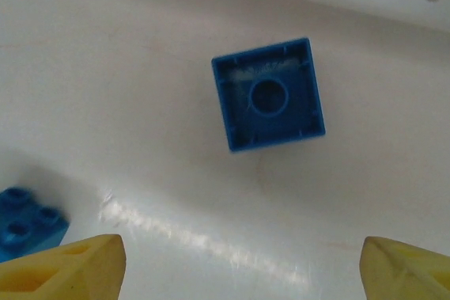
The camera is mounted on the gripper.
Prompt: If the blue lego near column 23, row 227 were in the middle of the frame, which direction, left or right, would the camera turn to put the blue brick near column 267, row 88 there instead?
(A) right
(B) left
Response: A

Prompt: Moving a pointer leftward across the image, is the blue brick near column 267, row 88 reached after the blue lego near column 23, row 227?
(A) no
(B) yes
Response: A

